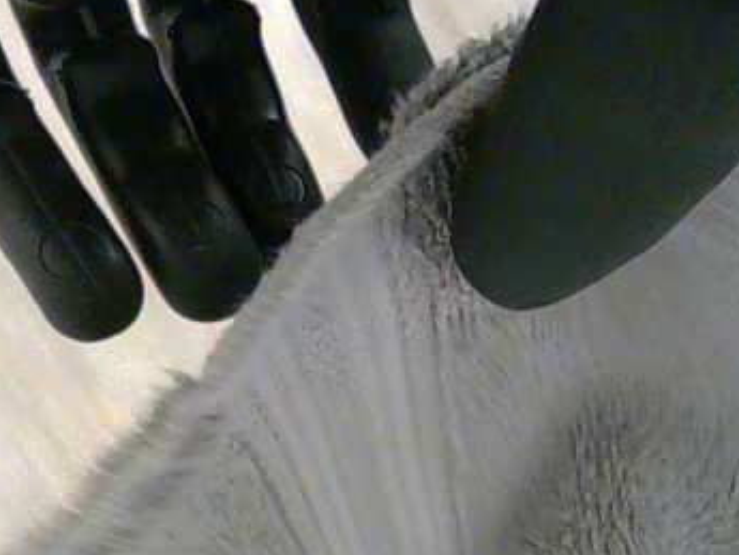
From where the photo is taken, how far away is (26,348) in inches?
20.65

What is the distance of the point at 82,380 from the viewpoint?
52.9cm

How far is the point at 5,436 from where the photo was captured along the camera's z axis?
0.515 metres

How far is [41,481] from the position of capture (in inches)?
20.26

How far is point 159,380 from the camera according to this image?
540mm

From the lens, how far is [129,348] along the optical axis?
539mm

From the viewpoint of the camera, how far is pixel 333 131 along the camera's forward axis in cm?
57.9

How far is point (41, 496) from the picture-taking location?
1.684 feet
